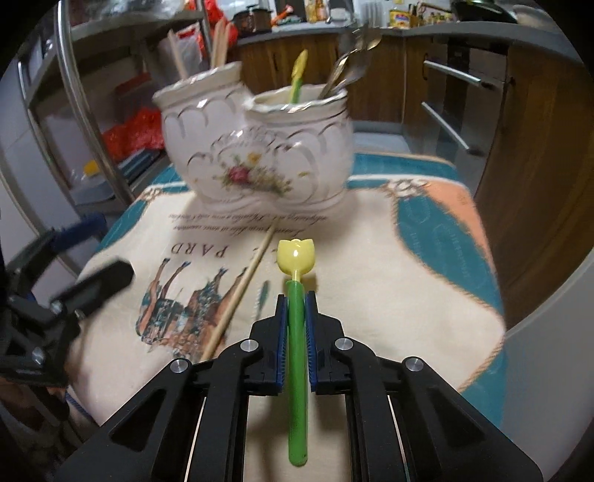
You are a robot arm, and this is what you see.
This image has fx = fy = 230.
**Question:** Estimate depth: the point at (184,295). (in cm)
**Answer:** ~16.0 cm

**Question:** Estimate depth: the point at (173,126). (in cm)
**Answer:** ~14.6 cm

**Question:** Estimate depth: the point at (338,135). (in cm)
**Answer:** ~15.3 cm

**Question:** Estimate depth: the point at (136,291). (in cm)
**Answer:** ~16.8 cm

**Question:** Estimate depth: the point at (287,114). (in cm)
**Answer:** ~13.4 cm

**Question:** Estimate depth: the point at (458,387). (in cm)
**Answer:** ~8.9 cm

